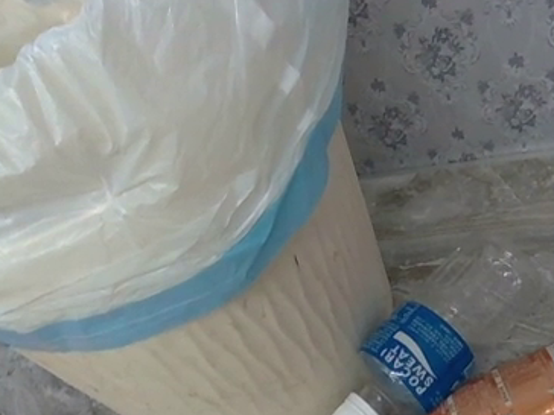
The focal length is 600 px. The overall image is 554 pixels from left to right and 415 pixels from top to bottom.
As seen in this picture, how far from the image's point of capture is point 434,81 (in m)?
0.501

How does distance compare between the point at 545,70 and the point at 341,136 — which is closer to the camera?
the point at 341,136

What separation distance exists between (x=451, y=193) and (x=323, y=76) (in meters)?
0.288

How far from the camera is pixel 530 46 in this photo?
1.503 ft

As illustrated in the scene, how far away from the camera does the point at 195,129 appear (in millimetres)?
211

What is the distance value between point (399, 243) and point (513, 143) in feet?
0.484

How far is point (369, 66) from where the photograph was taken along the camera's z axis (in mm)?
506

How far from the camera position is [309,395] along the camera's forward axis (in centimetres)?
36.3

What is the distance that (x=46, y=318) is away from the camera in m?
0.257

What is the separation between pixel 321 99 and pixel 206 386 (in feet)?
0.550

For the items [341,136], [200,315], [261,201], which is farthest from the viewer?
[341,136]

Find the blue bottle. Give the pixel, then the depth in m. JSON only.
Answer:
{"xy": [419, 354], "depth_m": 0.341}

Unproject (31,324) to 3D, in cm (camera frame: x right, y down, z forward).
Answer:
(-10.3, 5.0, 26.3)

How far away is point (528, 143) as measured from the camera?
0.520 m

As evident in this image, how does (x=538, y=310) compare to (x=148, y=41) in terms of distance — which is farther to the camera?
(x=538, y=310)

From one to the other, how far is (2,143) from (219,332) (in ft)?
0.444

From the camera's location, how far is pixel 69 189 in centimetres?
21.0

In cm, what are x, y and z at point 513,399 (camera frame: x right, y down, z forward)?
(12.8, 10.3, 30.0)
